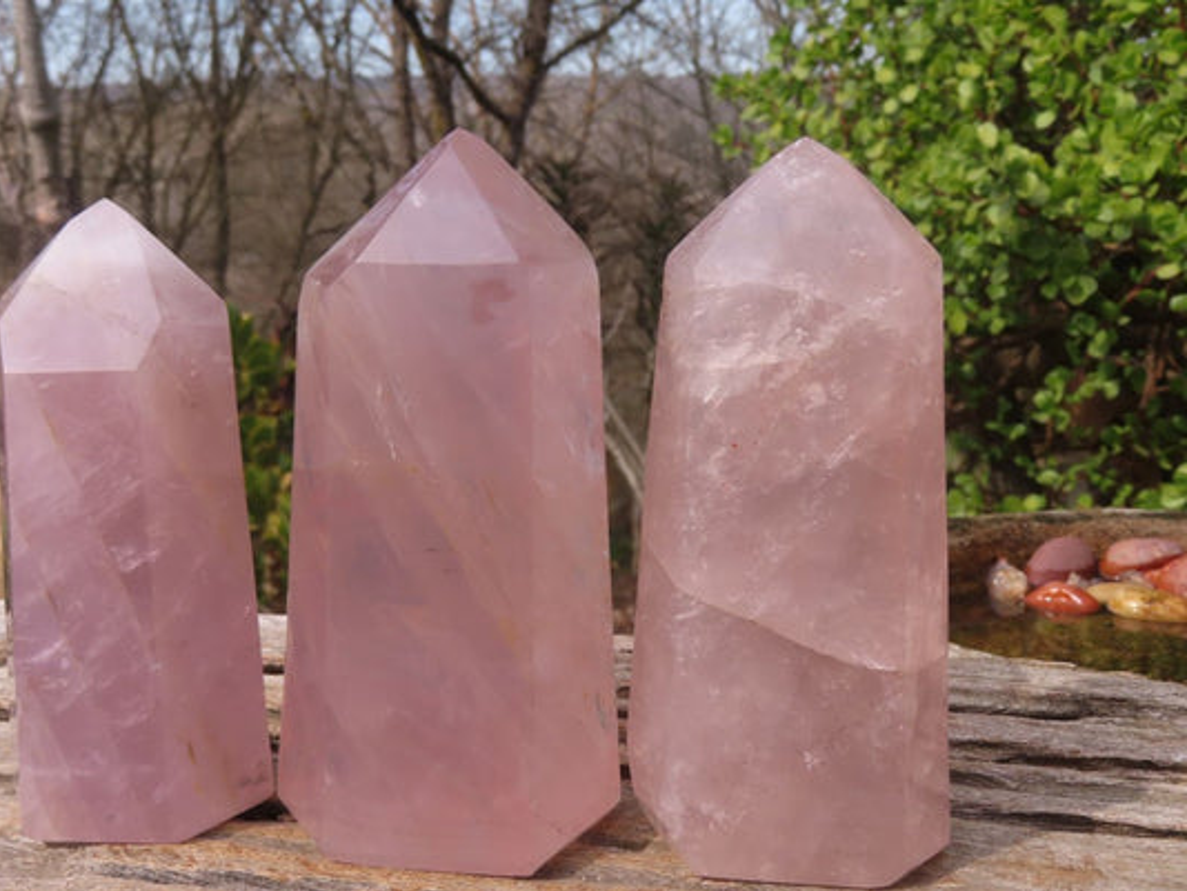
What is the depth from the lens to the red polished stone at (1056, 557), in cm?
40.5
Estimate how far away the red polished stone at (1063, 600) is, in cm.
39.2
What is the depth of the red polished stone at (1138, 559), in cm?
39.9
